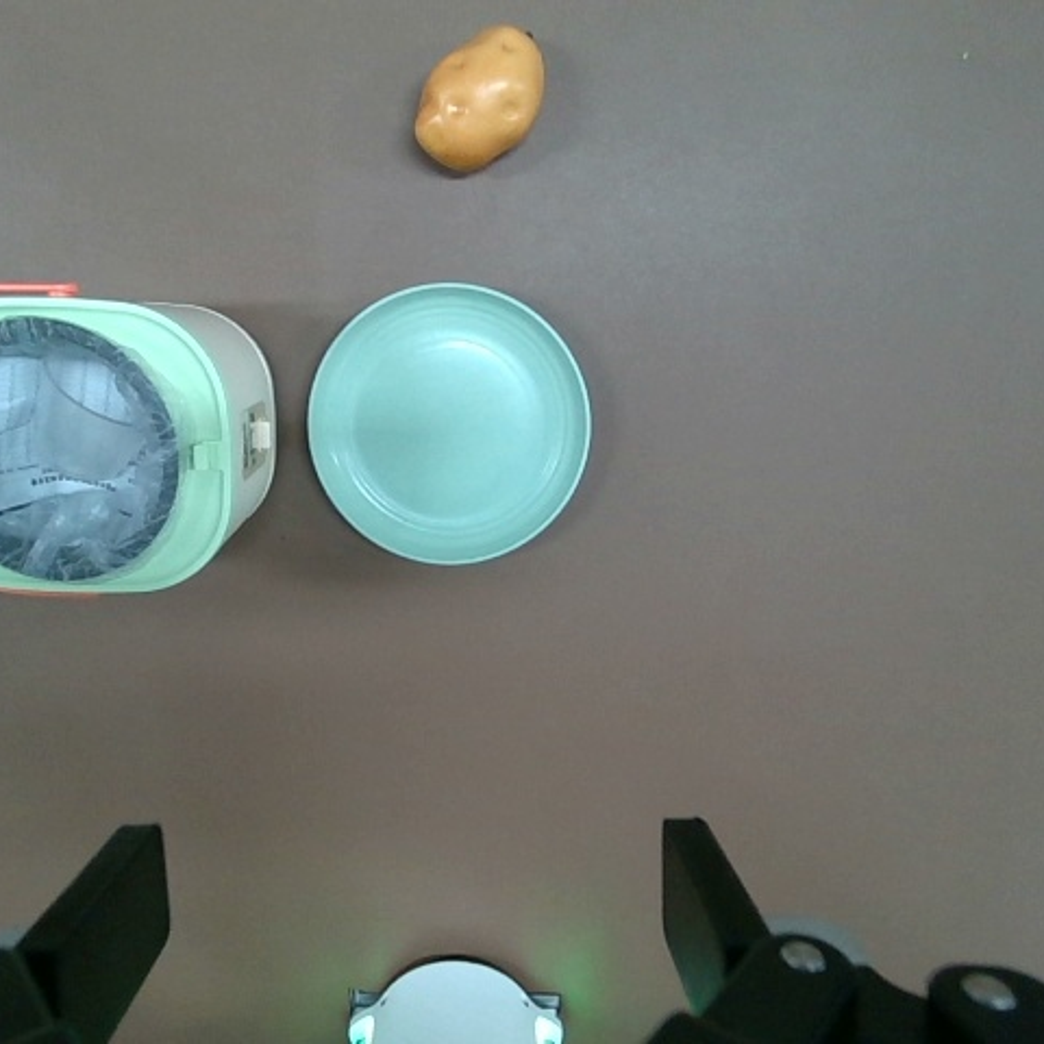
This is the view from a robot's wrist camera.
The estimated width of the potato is 9 centimetres.
